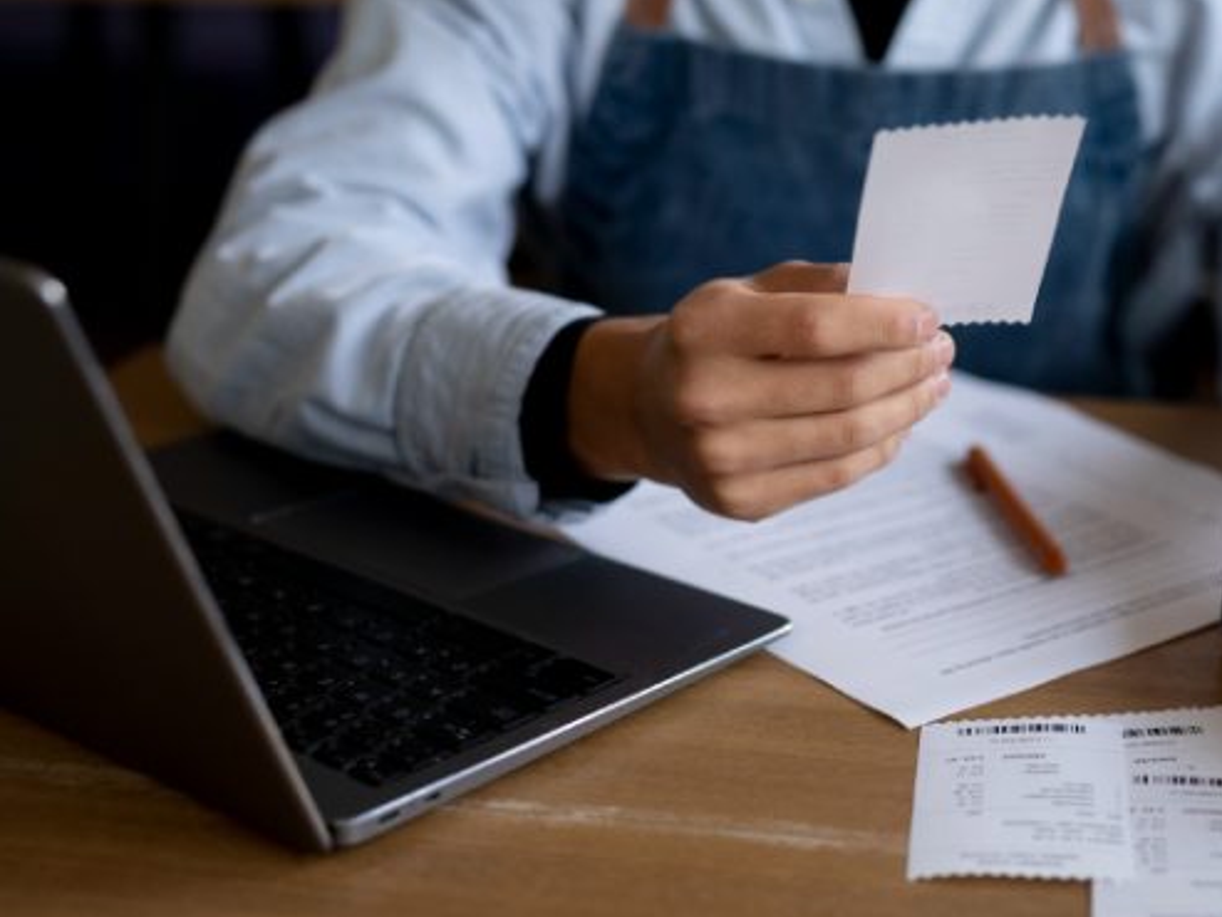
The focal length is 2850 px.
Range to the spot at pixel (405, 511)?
About 104.1 cm

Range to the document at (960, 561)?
About 101.3 cm

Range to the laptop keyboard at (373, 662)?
About 90.5 cm

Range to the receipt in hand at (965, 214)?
About 87.2 cm

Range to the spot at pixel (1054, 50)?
About 130.1 cm

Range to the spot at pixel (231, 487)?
About 107.0 cm

